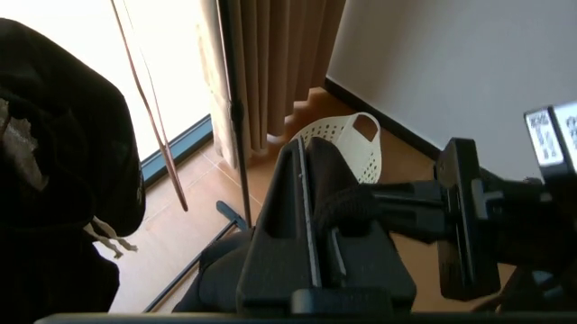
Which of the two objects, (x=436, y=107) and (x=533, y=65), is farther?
(x=436, y=107)

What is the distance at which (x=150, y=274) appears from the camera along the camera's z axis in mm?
1190

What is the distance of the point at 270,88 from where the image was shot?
4.298 feet

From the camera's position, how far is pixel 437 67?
51.89 inches

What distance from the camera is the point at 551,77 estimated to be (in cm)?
107.0

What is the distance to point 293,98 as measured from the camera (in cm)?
151.4

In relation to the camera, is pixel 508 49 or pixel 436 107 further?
pixel 436 107

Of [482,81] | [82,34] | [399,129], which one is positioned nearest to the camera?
[82,34]

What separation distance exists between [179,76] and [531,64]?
1.38m

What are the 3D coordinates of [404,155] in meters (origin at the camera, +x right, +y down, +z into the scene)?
(0.657, -0.035, 1.631)

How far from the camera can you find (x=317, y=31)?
1352 mm

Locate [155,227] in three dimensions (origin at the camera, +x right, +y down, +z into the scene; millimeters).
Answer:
(-568, 288, 1289)

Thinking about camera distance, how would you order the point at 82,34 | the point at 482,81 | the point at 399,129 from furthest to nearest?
the point at 399,129 → the point at 482,81 → the point at 82,34

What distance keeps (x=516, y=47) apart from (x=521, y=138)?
40.0 centimetres

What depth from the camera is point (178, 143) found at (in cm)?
143.7

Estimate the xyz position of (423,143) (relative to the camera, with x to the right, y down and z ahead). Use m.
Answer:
(0.747, -0.098, 1.597)

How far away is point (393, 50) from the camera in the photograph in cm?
140.7

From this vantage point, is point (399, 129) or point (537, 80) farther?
point (399, 129)

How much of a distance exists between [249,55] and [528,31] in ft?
3.25

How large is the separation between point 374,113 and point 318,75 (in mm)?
391

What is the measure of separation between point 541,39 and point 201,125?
142.9 centimetres

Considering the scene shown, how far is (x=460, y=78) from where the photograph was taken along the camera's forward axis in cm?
128.2

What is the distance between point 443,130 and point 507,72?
0.39 metres
